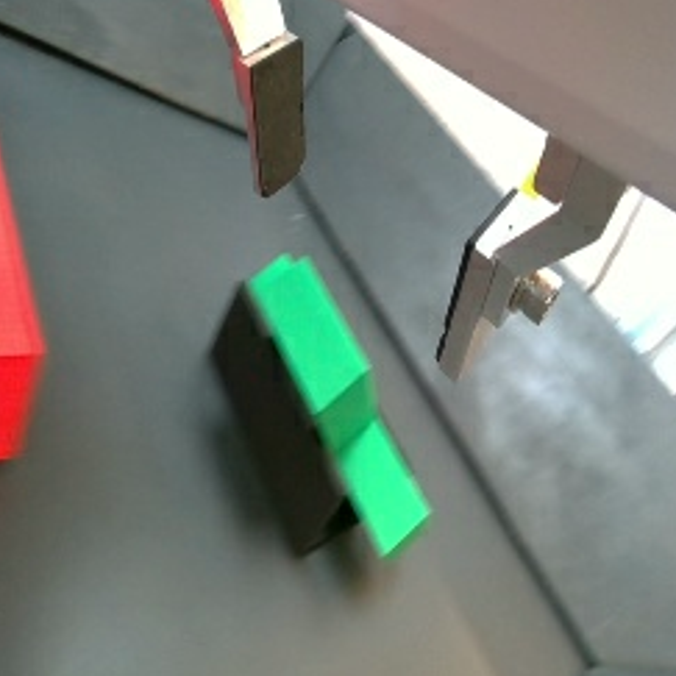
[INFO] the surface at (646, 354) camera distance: 0.449 m
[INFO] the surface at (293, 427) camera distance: 0.239 m
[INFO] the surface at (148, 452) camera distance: 0.222 m
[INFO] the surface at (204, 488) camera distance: 0.230 m
